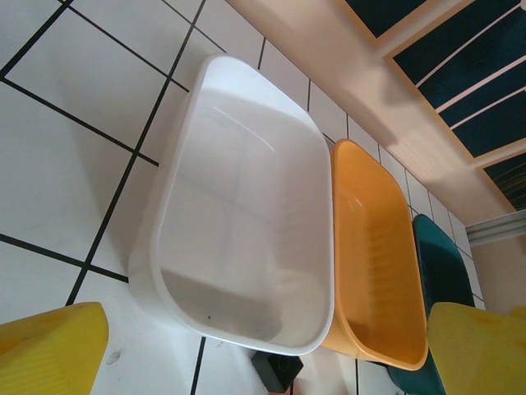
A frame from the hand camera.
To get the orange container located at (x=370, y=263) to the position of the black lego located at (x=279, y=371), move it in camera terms 13.3 cm to the left, 5.0 cm down and 18.2 cm back.
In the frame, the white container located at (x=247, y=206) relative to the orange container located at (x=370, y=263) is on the left.
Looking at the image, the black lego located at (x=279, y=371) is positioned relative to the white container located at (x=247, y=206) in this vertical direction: down.
